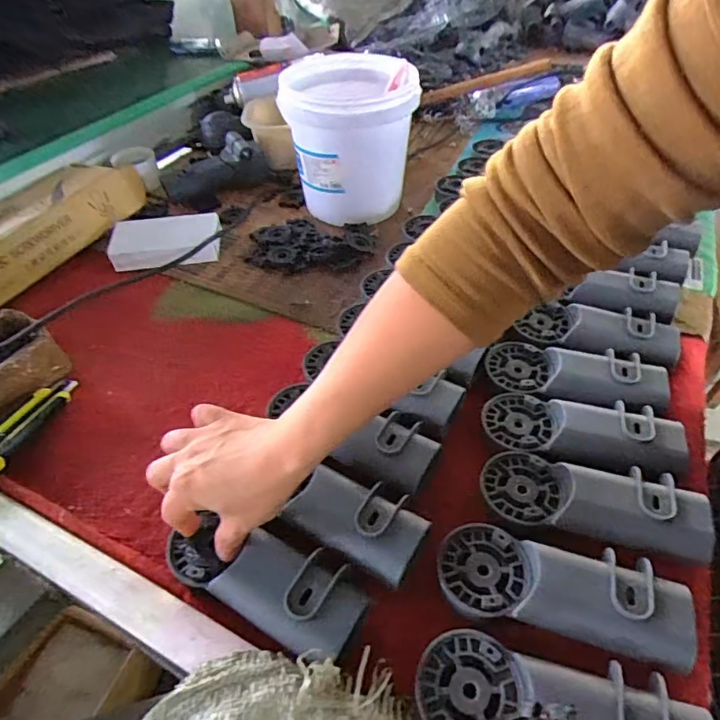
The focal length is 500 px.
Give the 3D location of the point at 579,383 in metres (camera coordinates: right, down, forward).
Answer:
(0.203, 0.021, 0.467)

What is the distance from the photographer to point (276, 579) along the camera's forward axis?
350mm

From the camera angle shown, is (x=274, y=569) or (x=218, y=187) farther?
(x=218, y=187)

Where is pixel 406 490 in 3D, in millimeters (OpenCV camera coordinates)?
(37, 105, 405)

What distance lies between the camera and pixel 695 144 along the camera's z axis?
19.7 cm

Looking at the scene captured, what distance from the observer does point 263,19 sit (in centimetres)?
110.7

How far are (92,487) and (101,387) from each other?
0.12m

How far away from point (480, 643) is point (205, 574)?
0.20m

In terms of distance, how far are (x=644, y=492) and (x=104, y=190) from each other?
722 millimetres

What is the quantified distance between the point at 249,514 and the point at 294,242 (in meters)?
0.43

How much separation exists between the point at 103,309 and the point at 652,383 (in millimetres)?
591

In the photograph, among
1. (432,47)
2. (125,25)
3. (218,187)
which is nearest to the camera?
(218,187)

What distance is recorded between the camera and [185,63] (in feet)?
3.50

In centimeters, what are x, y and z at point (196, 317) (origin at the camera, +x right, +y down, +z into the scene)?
(-19.4, -5.1, 59.9)

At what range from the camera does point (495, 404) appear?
475mm

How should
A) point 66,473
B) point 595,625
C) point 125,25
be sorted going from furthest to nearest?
point 125,25, point 66,473, point 595,625

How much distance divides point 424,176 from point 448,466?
53.6cm

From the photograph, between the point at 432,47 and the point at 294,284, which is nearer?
the point at 294,284

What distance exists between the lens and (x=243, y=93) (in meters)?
0.85

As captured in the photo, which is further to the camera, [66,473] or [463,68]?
[463,68]

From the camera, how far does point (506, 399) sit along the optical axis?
47.8cm

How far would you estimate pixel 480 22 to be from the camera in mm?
1295

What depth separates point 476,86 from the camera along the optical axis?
37.59 inches
